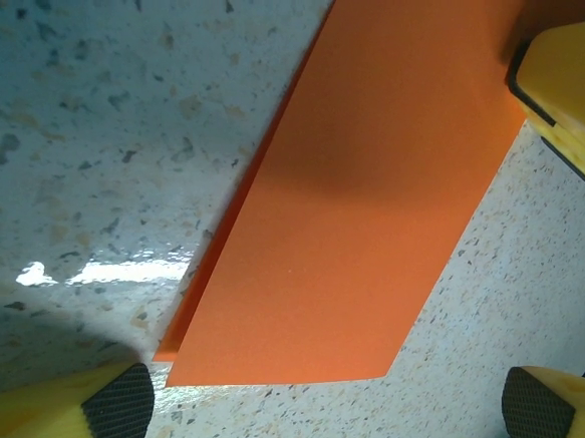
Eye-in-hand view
Left or right of the claw is the white glint near (x=111, y=272)?
Answer: left
Checking: how far is the white glint near (x=111, y=272) from my camera right now? (Unit: inches) A rough figure will do.
Answer: 3
